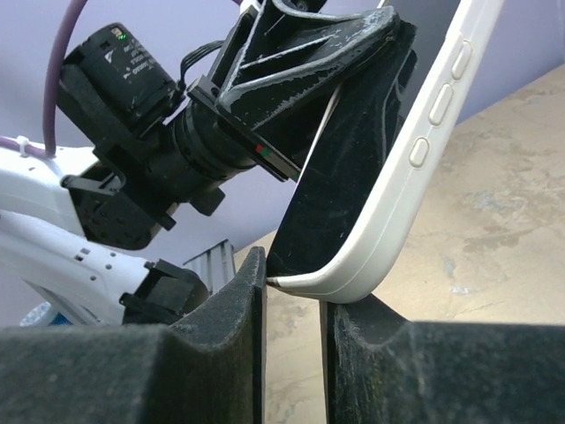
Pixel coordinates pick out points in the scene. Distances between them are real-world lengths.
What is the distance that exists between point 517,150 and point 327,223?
20.89 inches

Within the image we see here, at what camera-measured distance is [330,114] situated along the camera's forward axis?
0.147 metres

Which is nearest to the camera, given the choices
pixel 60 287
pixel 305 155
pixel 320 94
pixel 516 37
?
pixel 320 94

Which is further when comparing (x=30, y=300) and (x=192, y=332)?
(x=30, y=300)

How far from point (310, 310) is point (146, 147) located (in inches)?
12.01

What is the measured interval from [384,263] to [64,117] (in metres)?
0.627

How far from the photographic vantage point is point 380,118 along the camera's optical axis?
120 millimetres

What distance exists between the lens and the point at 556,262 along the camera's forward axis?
35.9 cm

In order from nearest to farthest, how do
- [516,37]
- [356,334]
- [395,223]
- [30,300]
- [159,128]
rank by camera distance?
1. [356,334]
2. [395,223]
3. [159,128]
4. [516,37]
5. [30,300]

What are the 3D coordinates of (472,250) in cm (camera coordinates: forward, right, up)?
(42.4, 21.7, -4.4)

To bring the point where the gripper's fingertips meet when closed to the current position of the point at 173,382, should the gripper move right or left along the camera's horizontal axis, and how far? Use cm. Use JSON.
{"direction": "left", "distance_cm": 1.8}

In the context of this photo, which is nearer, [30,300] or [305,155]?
[305,155]

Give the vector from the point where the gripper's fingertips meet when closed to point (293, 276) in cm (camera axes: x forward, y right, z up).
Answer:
(-3.9, -0.3, -0.1)

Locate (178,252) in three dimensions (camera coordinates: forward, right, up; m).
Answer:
(0.730, -0.194, -0.076)

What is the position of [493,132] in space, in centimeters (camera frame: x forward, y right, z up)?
(59.5, 33.8, 12.8)

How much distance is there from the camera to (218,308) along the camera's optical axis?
89mm

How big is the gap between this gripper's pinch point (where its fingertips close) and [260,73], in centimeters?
8.8

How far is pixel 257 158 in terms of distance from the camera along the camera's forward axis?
195 mm

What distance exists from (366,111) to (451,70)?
34 millimetres

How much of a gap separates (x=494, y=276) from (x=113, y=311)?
0.388m

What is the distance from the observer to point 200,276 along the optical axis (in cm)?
67.0

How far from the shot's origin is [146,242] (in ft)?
1.005

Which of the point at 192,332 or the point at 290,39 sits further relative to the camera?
the point at 290,39

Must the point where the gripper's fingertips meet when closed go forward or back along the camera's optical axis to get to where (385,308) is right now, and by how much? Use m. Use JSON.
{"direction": "back", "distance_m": 0.061}

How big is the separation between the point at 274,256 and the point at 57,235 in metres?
0.353

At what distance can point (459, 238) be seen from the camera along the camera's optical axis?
1.474 feet

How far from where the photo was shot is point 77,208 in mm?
300
